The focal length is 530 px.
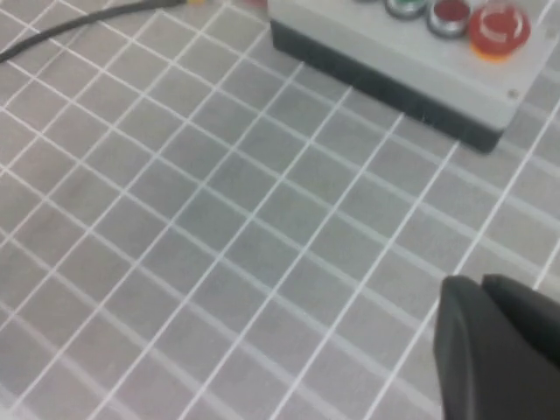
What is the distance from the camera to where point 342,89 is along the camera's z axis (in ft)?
1.441

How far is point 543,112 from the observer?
1.362ft

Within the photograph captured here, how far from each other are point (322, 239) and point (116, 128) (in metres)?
0.197

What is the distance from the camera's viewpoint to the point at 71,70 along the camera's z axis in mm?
471

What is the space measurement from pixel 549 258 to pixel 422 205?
9.2cm

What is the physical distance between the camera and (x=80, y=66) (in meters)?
0.472

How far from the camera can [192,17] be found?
1.591 ft

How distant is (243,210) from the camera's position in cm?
40.1

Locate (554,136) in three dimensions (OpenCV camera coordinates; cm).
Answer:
(21.4, -6.1, 40.6)

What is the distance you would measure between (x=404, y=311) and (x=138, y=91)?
284mm

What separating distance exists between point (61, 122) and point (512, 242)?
0.367 m

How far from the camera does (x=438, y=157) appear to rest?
407 millimetres

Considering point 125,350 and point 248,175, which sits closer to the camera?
point 125,350

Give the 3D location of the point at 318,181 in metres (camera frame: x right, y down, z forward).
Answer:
(0.035, -0.027, 0.407)

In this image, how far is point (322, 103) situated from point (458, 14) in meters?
0.122

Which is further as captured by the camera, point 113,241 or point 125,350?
point 113,241

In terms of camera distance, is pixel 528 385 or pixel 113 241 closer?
pixel 528 385

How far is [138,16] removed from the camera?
490 millimetres

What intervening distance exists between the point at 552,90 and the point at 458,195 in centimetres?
12.2

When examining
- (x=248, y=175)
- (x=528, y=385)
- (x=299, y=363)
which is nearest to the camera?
(x=528, y=385)

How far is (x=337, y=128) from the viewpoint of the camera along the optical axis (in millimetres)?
425

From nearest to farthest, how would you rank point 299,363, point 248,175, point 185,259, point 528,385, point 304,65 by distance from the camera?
point 528,385, point 299,363, point 185,259, point 248,175, point 304,65

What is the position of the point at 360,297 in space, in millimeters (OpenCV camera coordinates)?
(61, 57, 367)
